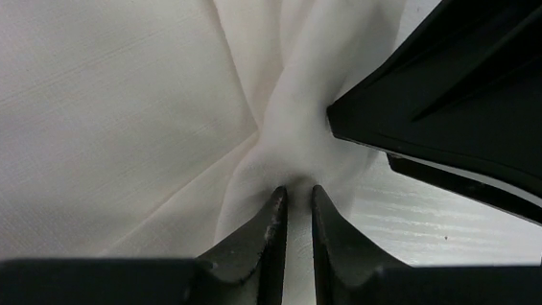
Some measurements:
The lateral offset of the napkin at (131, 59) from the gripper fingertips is 5.7 cm left.
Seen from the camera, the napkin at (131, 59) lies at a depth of 13.1 cm.
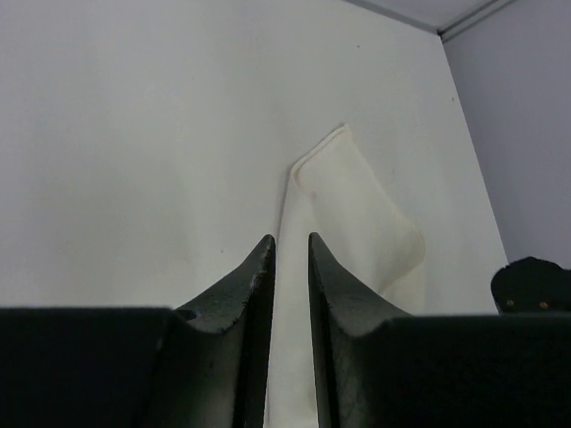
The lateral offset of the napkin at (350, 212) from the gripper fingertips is 7.6 cm right.
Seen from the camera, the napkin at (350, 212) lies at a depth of 48.6 cm.
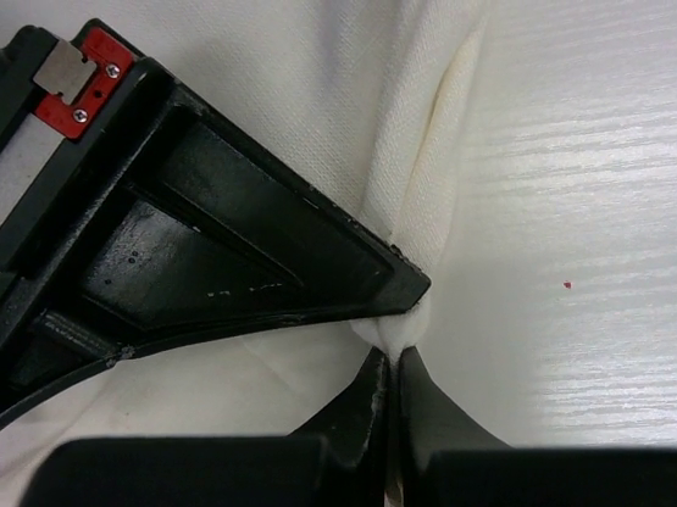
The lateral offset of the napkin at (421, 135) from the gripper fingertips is 0.9 cm right.
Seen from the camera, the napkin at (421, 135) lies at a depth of 14.7 cm.
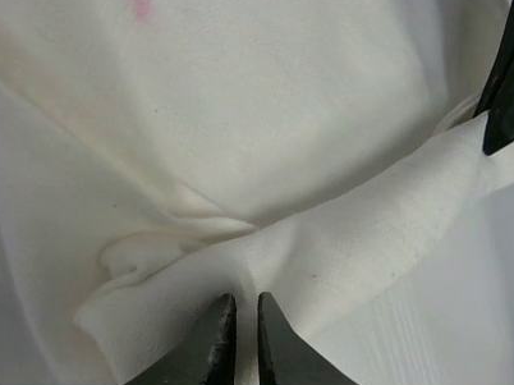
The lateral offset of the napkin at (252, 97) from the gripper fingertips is 0.4 cm right.
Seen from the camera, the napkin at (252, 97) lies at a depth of 16.8 cm.
